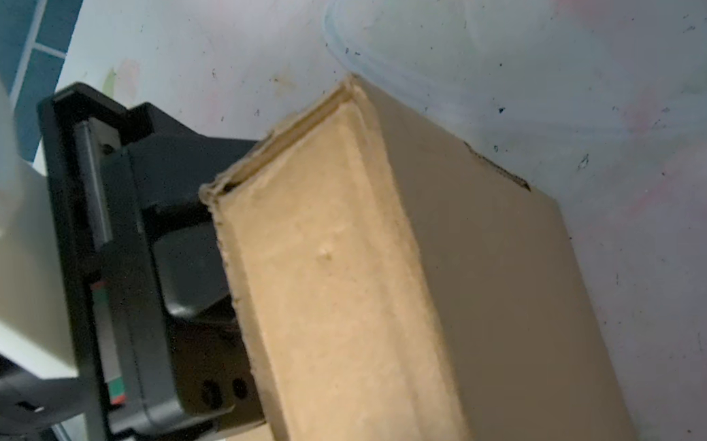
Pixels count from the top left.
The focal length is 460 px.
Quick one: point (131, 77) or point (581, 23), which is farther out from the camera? point (131, 77)
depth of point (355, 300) 9.1 cm
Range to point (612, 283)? 19.9 cm
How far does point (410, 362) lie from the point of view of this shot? 8.1 cm
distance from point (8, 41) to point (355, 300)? 61.4 cm
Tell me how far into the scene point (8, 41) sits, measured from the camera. 57.1 cm
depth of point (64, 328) 12.9 cm
